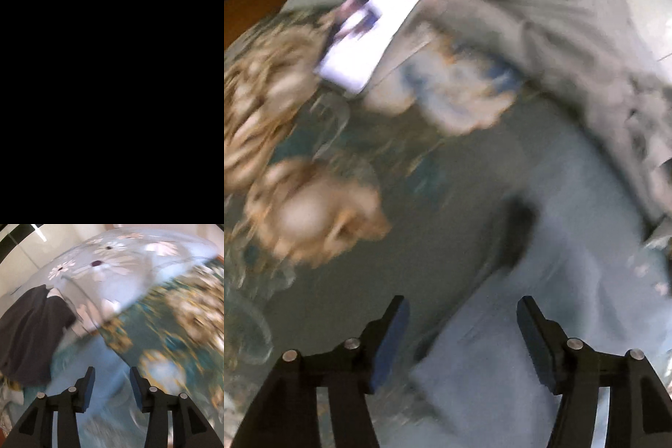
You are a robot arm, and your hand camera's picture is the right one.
(1) How far into the scene is the pale blue garment at [559, 217], counting from the camera? No need to be exact.
Solution: about 0.22 meters
(2) Next: depth of point [481, 115] minus depth of point [332, 229]. No need to be exact.
Solution: about 0.05 meters
(3) In this picture, how far from the camera is point [316, 242]? No need to be exact.
Solution: about 0.16 meters
(4) Give me the range from the camera to point [620, 230]. No need to be exact.
Solution: about 0.25 meters
